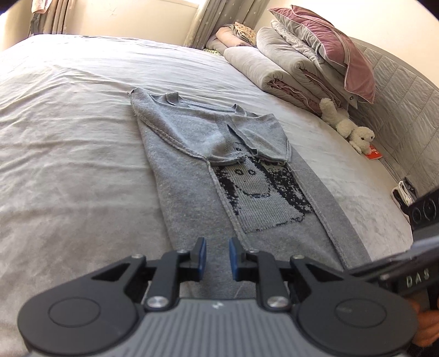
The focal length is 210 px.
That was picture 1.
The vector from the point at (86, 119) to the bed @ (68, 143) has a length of 0.066 meters.
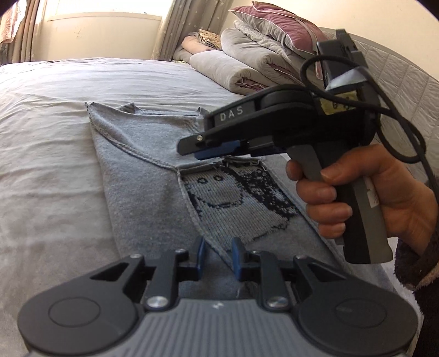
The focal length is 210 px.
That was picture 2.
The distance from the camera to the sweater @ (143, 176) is 0.214 meters.
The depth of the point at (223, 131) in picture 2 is 0.154 meters.
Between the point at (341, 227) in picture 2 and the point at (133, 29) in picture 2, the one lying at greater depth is the point at (133, 29) in picture 2.
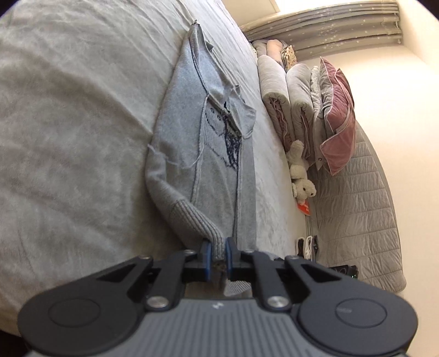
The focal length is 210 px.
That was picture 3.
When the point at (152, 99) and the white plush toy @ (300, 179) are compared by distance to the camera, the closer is the point at (152, 99).
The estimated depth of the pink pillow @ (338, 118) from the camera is 0.809 meters.
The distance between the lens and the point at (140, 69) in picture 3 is 0.211 meters.
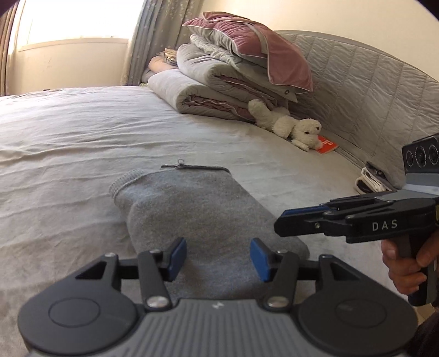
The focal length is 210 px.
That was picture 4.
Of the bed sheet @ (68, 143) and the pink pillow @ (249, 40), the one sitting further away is the pink pillow.
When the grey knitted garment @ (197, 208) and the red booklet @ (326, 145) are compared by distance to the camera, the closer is the grey knitted garment.
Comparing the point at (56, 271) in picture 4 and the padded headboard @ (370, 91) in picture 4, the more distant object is the padded headboard @ (370, 91) in picture 4.
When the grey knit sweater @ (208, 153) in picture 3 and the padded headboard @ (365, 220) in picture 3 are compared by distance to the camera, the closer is the grey knit sweater.
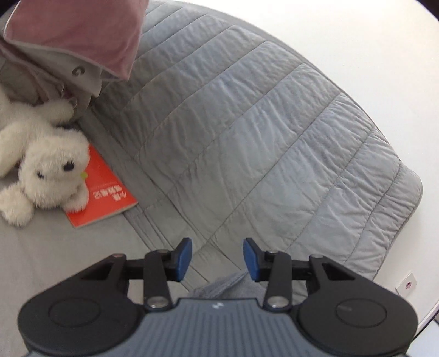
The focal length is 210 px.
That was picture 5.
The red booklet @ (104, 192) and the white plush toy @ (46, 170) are 0.162 meters apart.
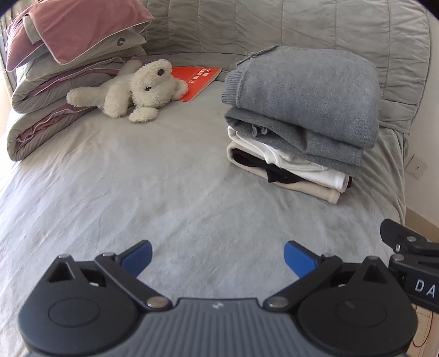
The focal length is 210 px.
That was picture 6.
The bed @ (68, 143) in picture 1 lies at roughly 0.209 meters from the camera.
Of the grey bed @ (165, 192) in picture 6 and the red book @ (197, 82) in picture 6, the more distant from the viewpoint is the red book.
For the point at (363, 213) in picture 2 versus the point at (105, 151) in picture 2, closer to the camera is the point at (363, 213) in picture 2.
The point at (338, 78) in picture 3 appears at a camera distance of 0.928 meters.
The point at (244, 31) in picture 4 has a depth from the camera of 0.592 meters.
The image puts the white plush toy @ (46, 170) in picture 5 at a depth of 0.219 meters.
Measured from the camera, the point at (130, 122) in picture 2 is 0.307 meters away.
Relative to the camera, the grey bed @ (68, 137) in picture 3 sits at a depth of 0.124 meters.
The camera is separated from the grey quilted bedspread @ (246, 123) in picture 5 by 0.464 meters.
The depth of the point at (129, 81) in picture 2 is 0.550 meters.
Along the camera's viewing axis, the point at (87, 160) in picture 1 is 0.202 meters out.
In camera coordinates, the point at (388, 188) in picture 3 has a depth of 1.054 meters.
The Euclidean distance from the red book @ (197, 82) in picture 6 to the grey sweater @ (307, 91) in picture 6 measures 0.394 meters.
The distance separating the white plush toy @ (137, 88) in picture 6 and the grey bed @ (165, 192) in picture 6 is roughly 0.299 meters.
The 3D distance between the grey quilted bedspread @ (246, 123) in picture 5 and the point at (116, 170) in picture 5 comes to 0.331 meters.
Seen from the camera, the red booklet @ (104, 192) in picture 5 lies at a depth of 0.377 meters.
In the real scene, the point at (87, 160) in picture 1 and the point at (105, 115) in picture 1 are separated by 0.115 meters, point to point.
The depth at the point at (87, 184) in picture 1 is 0.181 meters.
